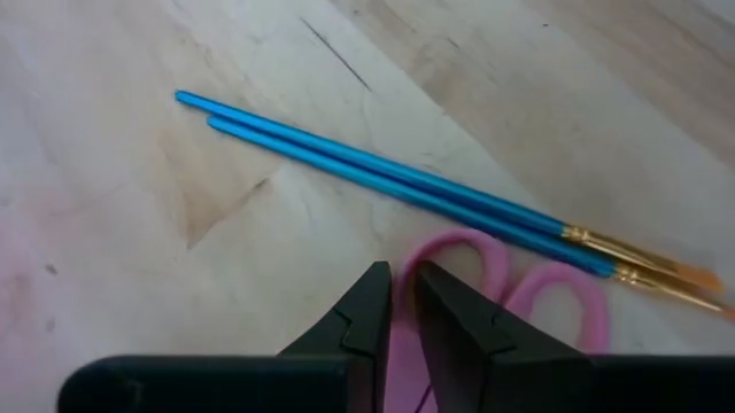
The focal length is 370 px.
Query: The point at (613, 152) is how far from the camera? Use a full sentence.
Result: The point at (613, 152) appears at a camera distance of 107 mm.
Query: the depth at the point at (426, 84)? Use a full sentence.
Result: The distance between the camera and the point at (426, 84) comes out to 117 mm.
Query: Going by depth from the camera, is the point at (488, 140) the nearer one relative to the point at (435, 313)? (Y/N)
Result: N
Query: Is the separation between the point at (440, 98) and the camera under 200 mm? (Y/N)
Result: Y
